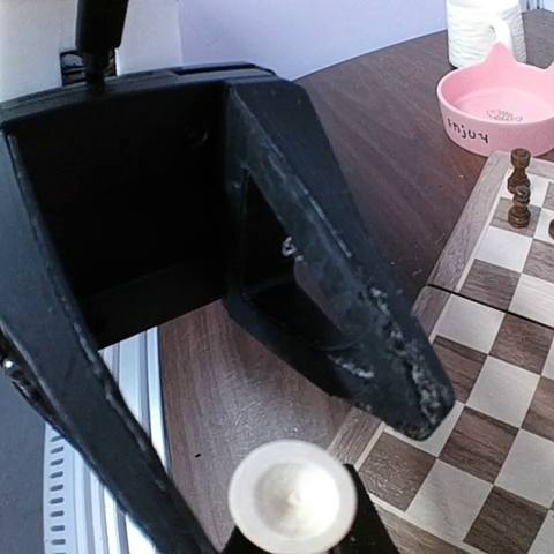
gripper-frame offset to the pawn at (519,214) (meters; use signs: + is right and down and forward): 0.136, -0.033, 0.154
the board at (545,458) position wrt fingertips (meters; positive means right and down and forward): 0.112, 0.049, 0.035
